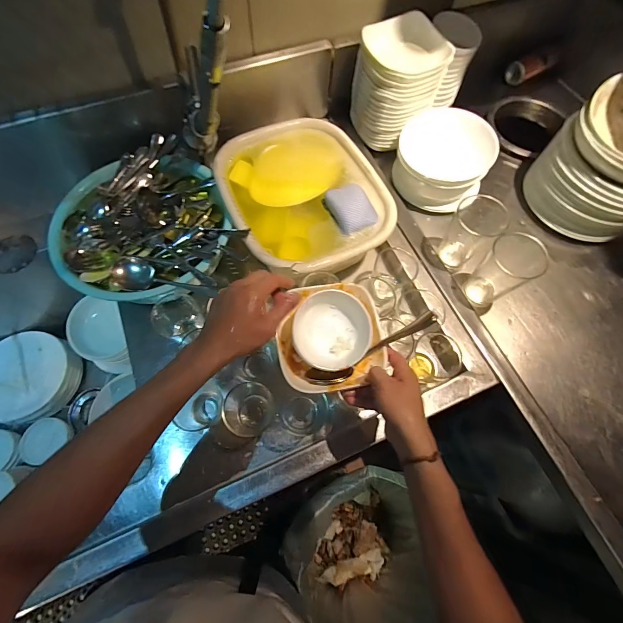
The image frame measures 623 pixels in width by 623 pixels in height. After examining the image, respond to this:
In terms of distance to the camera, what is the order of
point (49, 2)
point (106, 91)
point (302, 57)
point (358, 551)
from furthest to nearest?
point (358, 551)
point (302, 57)
point (106, 91)
point (49, 2)

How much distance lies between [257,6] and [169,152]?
30.9cm

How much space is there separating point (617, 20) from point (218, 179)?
1.018 meters

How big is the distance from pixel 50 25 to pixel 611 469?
112.0 cm

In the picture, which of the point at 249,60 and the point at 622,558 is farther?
the point at 249,60

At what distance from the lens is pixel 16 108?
550 millimetres

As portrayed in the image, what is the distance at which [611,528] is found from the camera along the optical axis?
509 millimetres

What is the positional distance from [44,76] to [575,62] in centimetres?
120.1

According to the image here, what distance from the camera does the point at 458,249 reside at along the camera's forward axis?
674 millimetres

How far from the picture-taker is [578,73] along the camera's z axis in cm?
87.5

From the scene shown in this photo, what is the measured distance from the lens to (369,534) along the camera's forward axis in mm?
1057

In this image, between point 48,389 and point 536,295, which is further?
point 48,389

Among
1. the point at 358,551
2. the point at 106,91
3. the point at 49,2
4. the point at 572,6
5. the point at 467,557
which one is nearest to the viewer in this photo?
the point at 467,557

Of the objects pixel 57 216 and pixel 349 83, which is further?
pixel 349 83

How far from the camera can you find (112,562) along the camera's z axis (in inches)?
17.85

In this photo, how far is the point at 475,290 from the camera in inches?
26.59

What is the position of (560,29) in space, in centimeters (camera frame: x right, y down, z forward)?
(62.9, -71.5, 84.5)

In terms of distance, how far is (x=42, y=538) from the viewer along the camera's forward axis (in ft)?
0.859

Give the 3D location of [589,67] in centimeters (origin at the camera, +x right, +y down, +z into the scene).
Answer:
(71.1, -62.7, 86.1)

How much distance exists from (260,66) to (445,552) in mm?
842

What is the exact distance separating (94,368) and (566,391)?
3.755 ft

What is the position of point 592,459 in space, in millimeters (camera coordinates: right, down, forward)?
(458, 241, 566)

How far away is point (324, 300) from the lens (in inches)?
19.28
